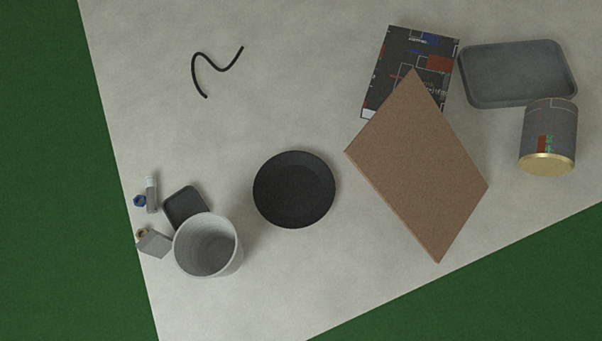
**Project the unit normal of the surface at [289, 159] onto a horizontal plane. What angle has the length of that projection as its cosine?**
Approx. 65°

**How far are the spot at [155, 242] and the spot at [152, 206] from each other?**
Approx. 0.088 m

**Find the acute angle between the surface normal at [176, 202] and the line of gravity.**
Approx. 1°

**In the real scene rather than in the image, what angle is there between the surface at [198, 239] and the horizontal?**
Approx. 82°

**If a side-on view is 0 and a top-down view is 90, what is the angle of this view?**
Approx. 67°

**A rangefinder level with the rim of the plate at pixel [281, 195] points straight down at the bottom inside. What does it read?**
Approx. 0.011 m

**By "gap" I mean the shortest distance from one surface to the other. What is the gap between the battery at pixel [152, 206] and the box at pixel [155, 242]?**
Approx. 0.053 m

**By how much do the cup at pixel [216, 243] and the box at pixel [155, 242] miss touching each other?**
Approx. 0.043 m

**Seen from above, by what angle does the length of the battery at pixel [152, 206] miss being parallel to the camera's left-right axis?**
Approx. 78°

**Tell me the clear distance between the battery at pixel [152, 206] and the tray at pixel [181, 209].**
Approx. 0.008 m

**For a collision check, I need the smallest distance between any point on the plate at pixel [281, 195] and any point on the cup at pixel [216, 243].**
Approx. 0.054 m

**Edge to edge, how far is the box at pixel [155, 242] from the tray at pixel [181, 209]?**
Approx. 0.013 m

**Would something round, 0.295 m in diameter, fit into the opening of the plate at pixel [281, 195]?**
No

